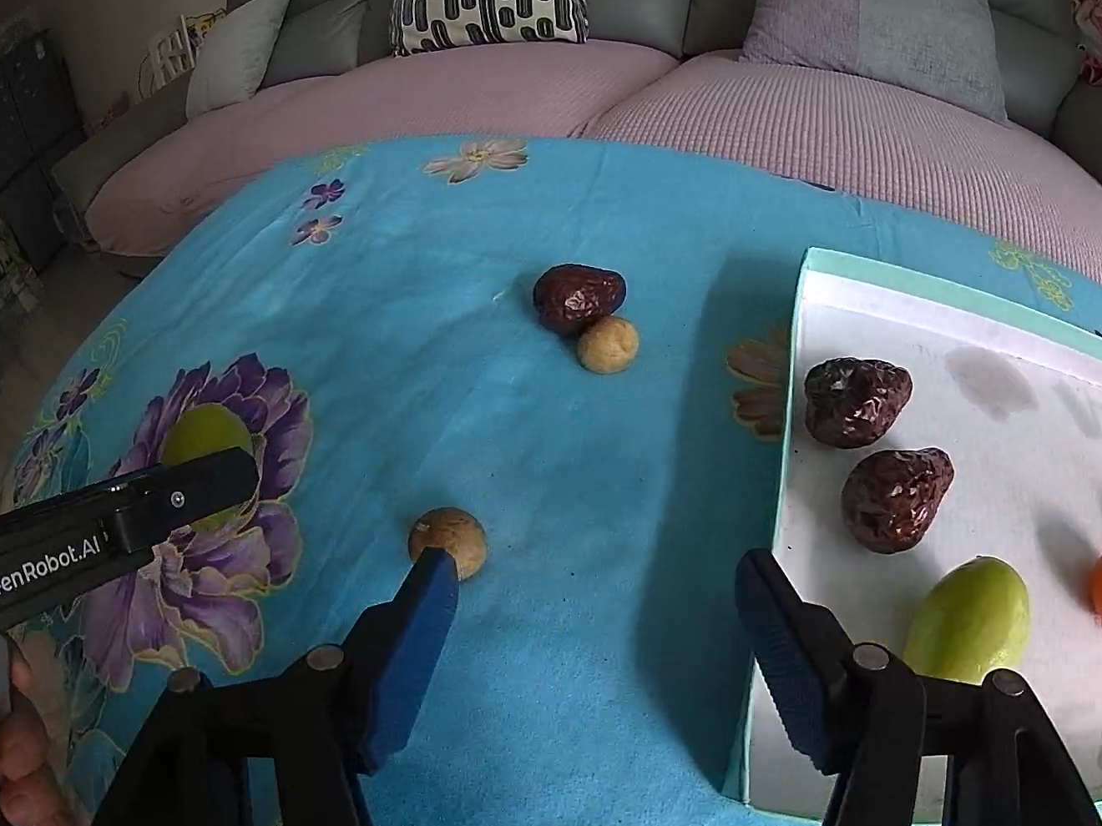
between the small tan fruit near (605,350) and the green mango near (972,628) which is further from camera small tan fruit
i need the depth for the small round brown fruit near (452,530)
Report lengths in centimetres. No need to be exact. 15
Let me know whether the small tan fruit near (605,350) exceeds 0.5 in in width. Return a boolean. True
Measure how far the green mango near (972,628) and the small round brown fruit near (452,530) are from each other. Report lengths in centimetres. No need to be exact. 16
